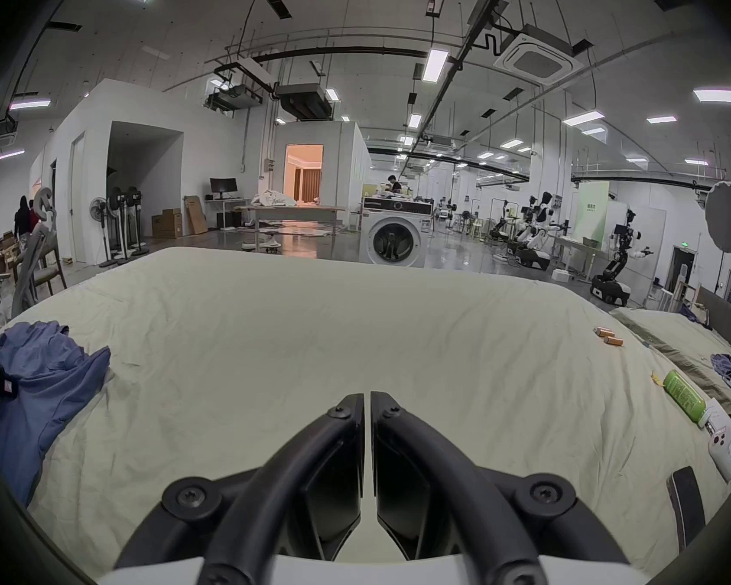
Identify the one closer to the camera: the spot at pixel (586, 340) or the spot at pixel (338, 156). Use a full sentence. Between the spot at pixel (586, 340) and the spot at pixel (338, 156), the one that comes first in depth is the spot at pixel (586, 340).
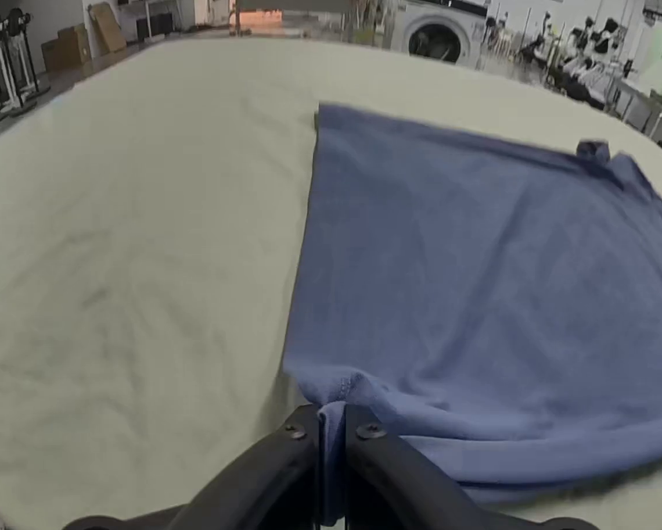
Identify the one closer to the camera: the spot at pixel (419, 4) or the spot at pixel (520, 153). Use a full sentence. Between the spot at pixel (419, 4) and the spot at pixel (520, 153), the one that comes first in depth is the spot at pixel (520, 153).
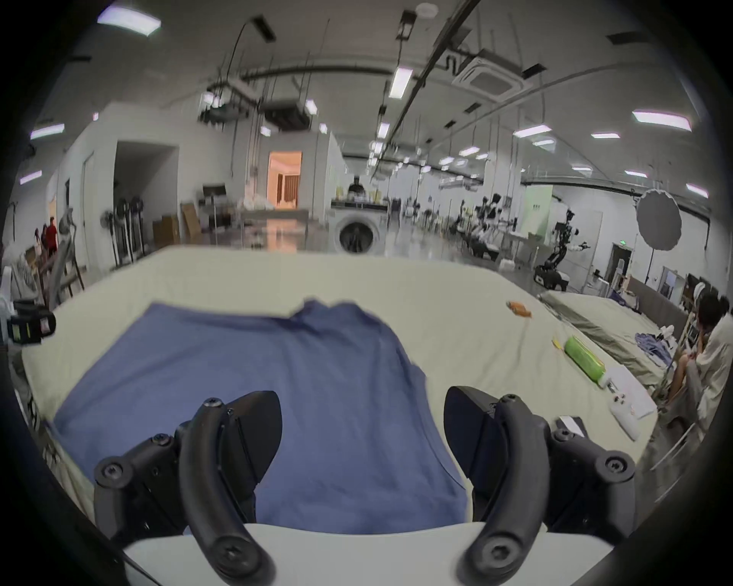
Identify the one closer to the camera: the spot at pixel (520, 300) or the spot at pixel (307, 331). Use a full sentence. Between the spot at pixel (520, 300) and the spot at pixel (307, 331), the one that comes first in depth is the spot at pixel (307, 331).
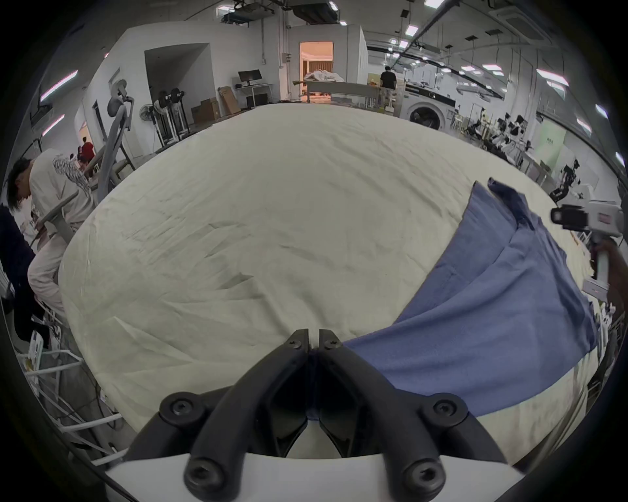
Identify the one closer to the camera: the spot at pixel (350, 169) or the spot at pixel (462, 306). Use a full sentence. Between the spot at pixel (350, 169) and the spot at pixel (462, 306), the one that comes first in depth is the spot at pixel (462, 306).
